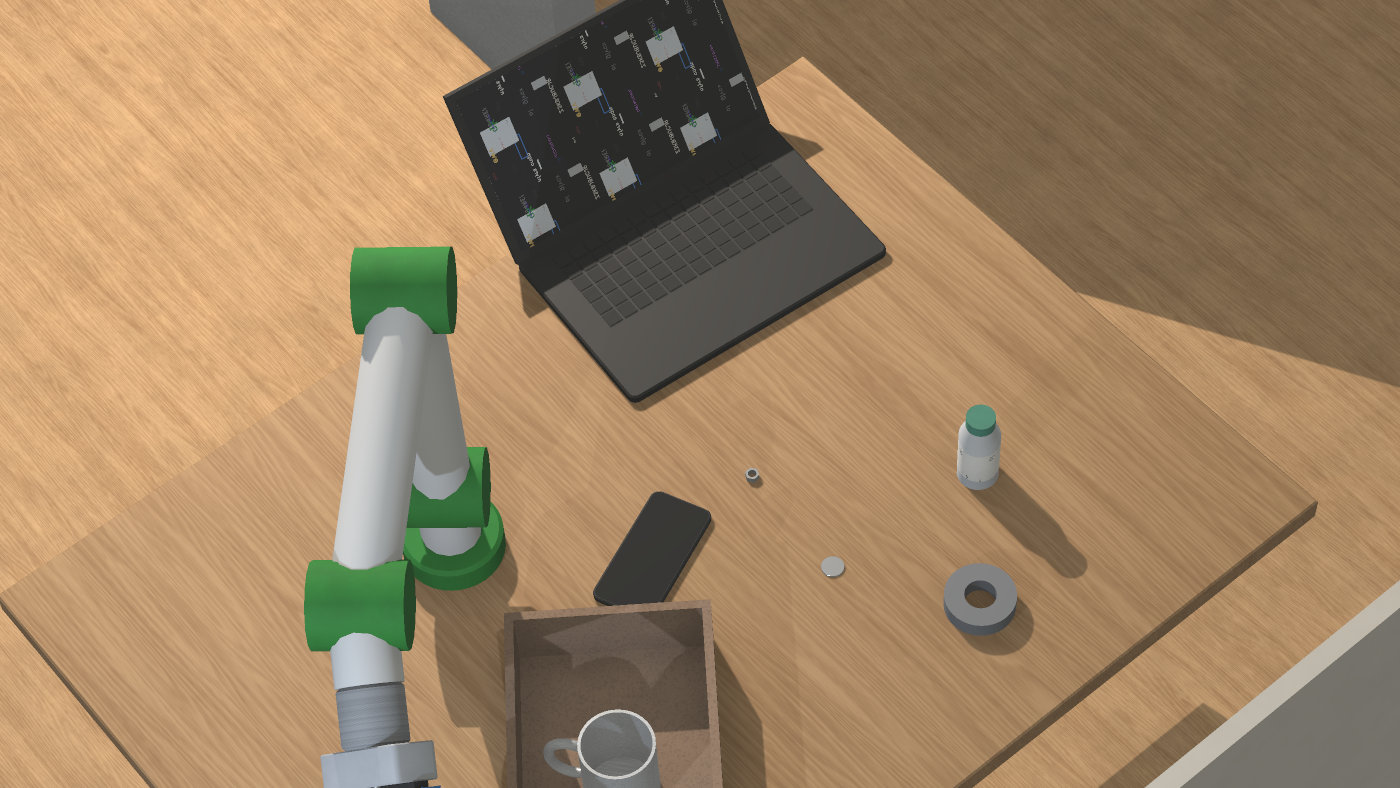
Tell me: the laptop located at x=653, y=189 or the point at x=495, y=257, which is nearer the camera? The laptop located at x=653, y=189.
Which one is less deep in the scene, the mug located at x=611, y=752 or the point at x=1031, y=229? The mug located at x=611, y=752.
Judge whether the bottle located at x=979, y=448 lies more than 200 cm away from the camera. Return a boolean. True
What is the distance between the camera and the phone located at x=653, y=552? 312 cm.
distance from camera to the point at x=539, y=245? 334 cm.
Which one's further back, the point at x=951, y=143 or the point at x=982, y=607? The point at x=951, y=143.
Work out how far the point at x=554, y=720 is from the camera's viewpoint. 302 cm.
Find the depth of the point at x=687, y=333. 327 cm.
